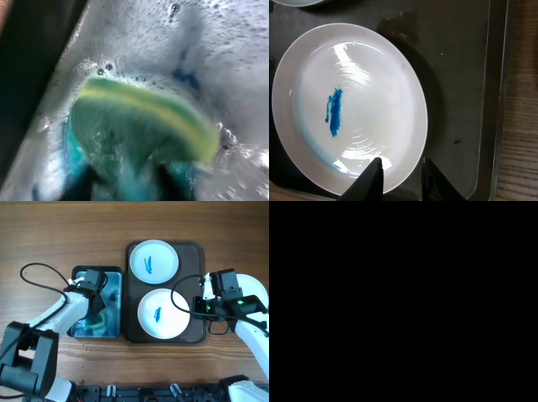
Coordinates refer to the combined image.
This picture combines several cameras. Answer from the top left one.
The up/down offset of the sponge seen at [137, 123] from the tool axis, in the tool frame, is 1.8 cm up.
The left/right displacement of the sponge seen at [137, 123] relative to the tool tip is 0.7 cm to the right.
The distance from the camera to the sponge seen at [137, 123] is 9.8 cm.
